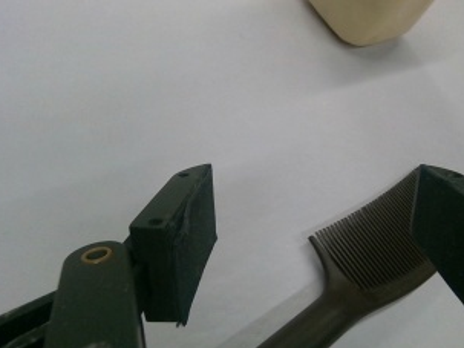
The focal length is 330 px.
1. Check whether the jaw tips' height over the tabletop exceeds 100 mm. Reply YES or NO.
NO.
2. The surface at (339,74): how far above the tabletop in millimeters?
0 mm.
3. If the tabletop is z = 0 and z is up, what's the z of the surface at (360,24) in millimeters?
24 mm.
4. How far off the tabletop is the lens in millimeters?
159 mm.
